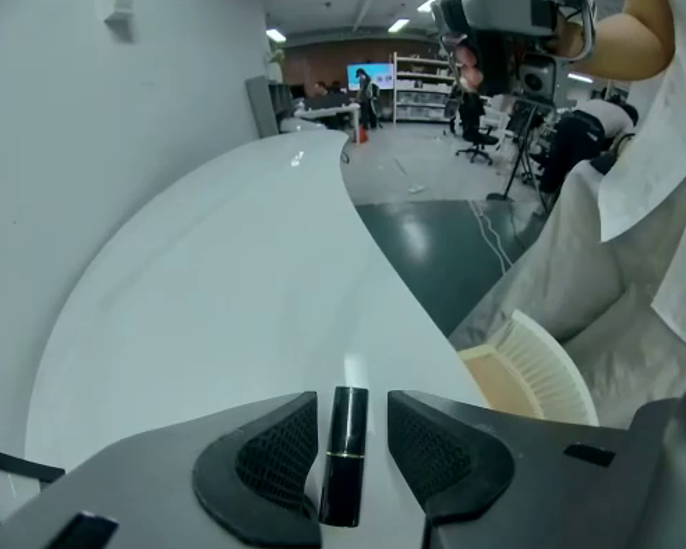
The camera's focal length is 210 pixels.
need distance the black lipstick at pixel (x=345, y=453) to the spot at pixel (x=526, y=372)
Use a full sentence.
=> distance from the black lipstick at pixel (x=345, y=453) to the spot at pixel (x=526, y=372) is roughly 11.1 inches
Quick one: depth of the black lipstick at pixel (x=345, y=453)? Use a full sentence.
=> Seen from the camera, the black lipstick at pixel (x=345, y=453) lies at a depth of 3.3 inches.
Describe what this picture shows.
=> A gripper's two dark jaws are on either side of a small shiny black tube with a gold band on a white table, with people, chairs and shelves in the room behind.
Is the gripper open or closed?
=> It is open.
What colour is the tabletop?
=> The tabletop is white.
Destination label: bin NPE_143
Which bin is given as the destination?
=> The destination is bin NPE_143.
